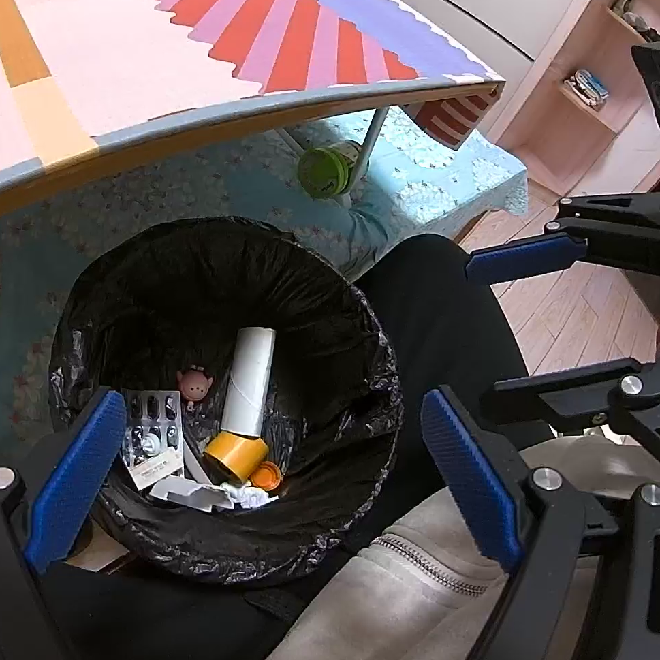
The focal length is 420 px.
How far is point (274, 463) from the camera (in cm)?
39.1
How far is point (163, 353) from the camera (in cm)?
39.2
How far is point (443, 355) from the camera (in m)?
0.37
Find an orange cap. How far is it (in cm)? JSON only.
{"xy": [265, 477], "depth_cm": 37.9}
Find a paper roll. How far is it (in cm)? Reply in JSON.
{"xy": [242, 416], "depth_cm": 35.9}
